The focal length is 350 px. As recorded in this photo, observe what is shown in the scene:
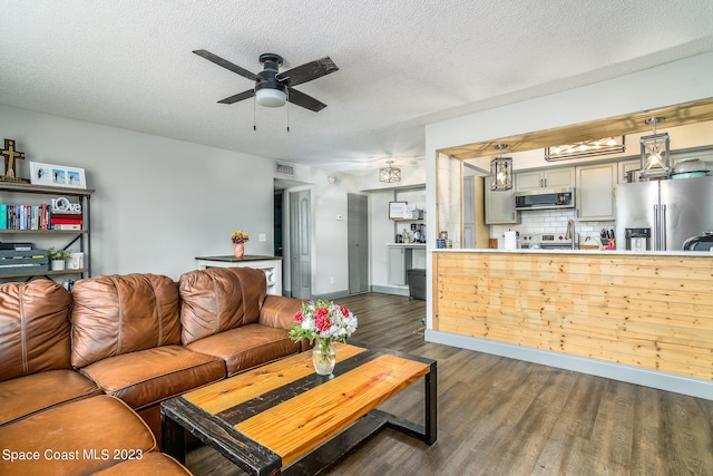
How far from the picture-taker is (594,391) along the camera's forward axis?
2730 mm

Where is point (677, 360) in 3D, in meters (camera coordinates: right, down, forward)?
(2.52, 0.96, 2.74)

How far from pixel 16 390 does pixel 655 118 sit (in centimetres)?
492

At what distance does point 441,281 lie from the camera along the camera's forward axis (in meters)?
4.09

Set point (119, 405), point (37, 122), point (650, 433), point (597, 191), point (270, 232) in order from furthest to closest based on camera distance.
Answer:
point (270, 232) → point (597, 191) → point (37, 122) → point (650, 433) → point (119, 405)

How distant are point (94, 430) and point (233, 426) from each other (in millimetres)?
539

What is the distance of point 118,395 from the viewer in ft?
5.82

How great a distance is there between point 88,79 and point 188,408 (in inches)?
122

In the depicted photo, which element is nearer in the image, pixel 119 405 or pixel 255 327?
pixel 119 405

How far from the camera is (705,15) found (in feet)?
7.25

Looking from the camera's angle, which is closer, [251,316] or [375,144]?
[251,316]

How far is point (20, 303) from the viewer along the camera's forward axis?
2014 millimetres

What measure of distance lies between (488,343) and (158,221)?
174 inches

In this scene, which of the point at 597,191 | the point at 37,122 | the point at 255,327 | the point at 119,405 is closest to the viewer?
the point at 119,405

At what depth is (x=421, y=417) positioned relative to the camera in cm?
235

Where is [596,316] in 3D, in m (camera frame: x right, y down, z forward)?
(2.14, 0.70, 3.12)

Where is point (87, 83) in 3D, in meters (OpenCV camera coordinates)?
(-2.40, -1.38, 3.12)

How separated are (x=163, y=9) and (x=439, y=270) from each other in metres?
3.42

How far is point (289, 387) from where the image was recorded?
67.0 inches

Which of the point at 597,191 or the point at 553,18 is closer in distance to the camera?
the point at 553,18

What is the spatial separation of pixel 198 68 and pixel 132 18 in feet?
2.15

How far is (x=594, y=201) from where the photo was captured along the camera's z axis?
517 cm

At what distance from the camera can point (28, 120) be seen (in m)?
3.75
